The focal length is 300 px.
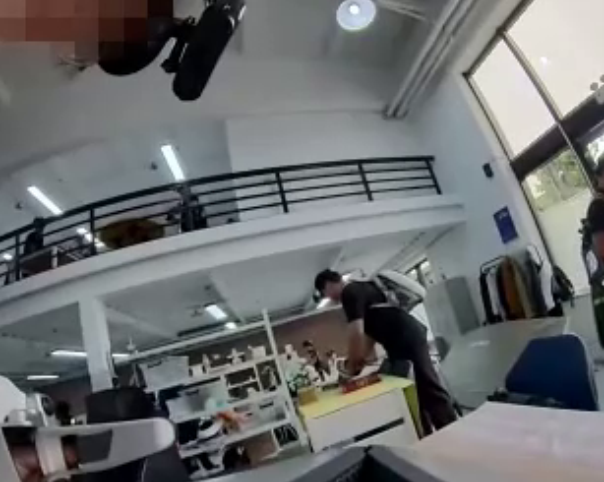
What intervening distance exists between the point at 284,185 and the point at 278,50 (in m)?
2.637

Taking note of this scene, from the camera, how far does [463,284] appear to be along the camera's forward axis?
4.349m

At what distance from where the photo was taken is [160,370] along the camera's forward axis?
3.293 m

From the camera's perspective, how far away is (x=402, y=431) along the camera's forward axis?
85.7 cm

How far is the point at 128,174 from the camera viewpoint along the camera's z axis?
6.597 metres

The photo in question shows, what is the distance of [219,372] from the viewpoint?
3399 mm

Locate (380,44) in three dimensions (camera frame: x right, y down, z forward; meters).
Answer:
(1.246, -3.636, 5.000)

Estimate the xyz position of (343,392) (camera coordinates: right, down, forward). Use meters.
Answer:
(0.251, 1.017, 1.820)

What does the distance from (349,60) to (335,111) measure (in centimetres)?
113.2

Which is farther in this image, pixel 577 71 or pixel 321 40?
pixel 321 40

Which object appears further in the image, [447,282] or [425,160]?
[425,160]

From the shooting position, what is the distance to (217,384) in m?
3.588

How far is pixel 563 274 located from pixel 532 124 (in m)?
2.078

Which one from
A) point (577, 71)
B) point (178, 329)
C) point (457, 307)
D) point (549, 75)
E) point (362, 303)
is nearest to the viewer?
point (362, 303)

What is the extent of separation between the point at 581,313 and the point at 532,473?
10.628ft

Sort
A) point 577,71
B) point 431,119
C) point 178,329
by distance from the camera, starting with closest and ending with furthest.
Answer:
point 577,71, point 431,119, point 178,329

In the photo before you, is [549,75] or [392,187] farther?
[392,187]

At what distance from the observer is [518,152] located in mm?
3478

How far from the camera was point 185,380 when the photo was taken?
3.321 metres

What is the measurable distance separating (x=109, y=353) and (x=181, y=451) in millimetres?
1449

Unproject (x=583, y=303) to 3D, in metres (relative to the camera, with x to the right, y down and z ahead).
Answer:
(2.947, 0.541, 2.218)

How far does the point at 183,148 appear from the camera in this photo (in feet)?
20.420

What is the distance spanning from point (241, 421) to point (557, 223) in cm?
495.3
